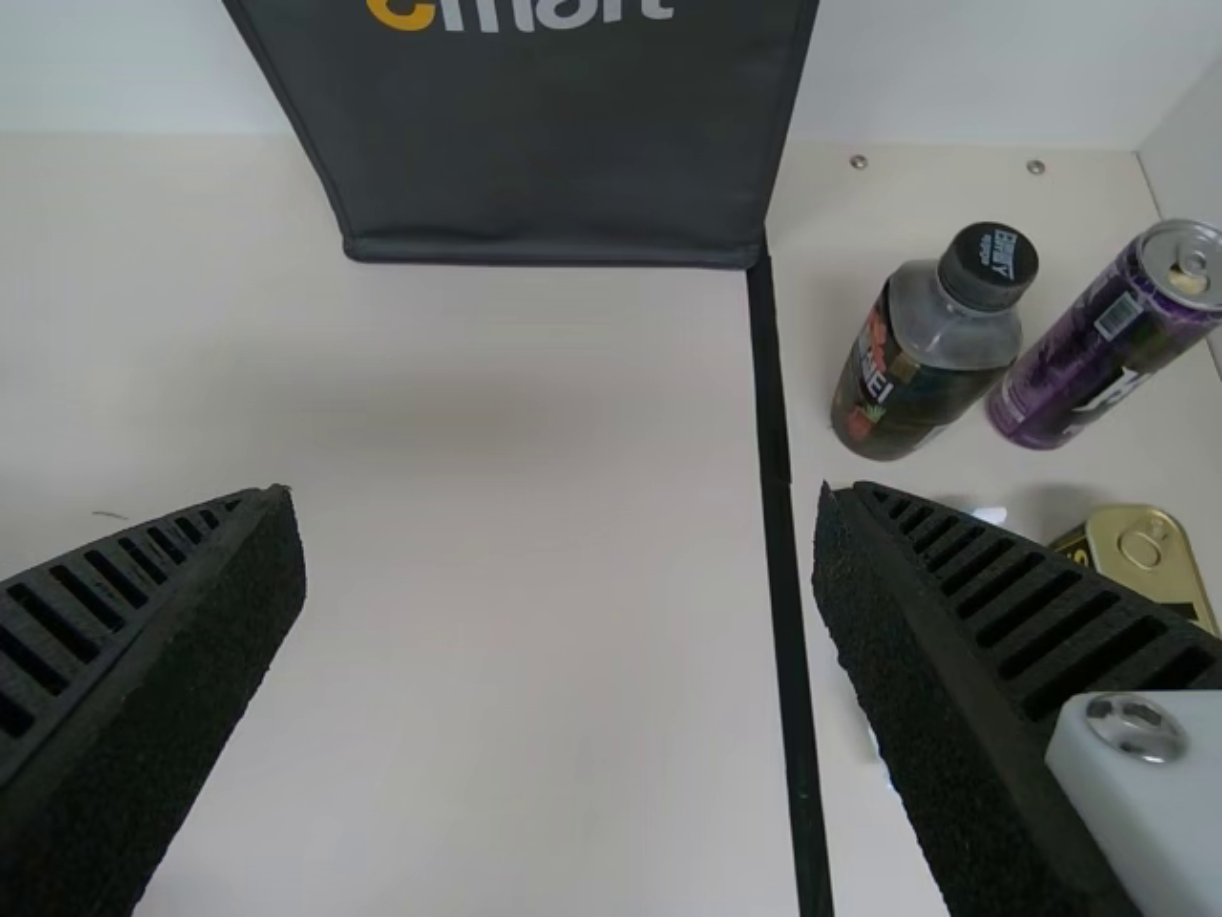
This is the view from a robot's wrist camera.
Query: Can you tell me which is farther away, the bottle at 940,339 or the black strip at 766,344?
Result: the black strip
Query: How wide does the hand have to open to take the bottle at 940,339? I need it in cm. Roughly is fine.
Result: 7 cm
Query: If you measured straight from the black strip at 766,344 to the purple can at 1156,300 with a ruler, what would you get? I need it in cm. Roughly is fine.
Result: 22 cm
